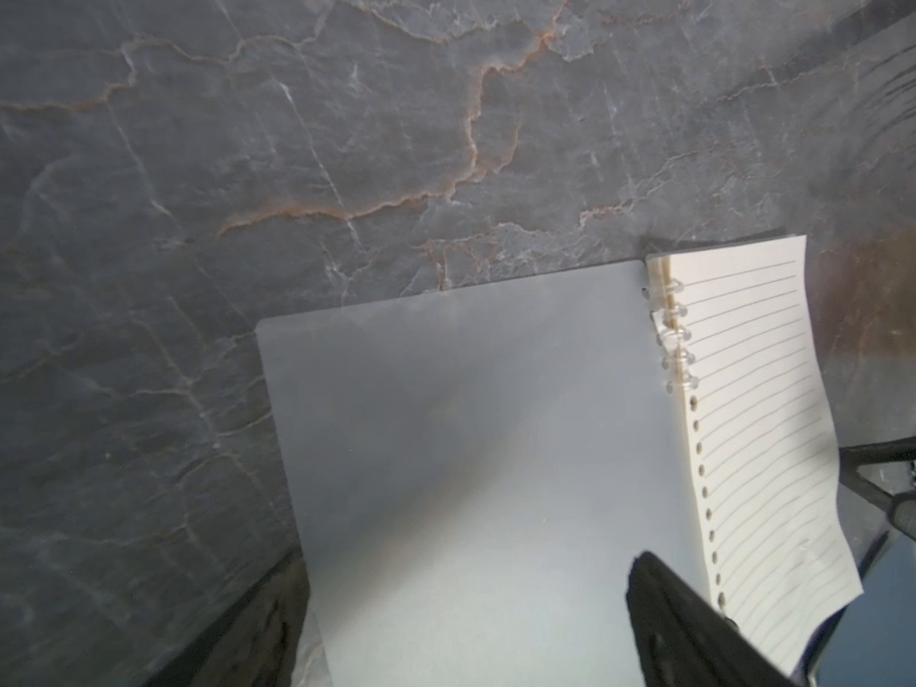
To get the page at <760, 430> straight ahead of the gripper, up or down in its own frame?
down

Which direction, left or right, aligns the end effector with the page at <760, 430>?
right

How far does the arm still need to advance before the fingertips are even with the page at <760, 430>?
10 centimeters

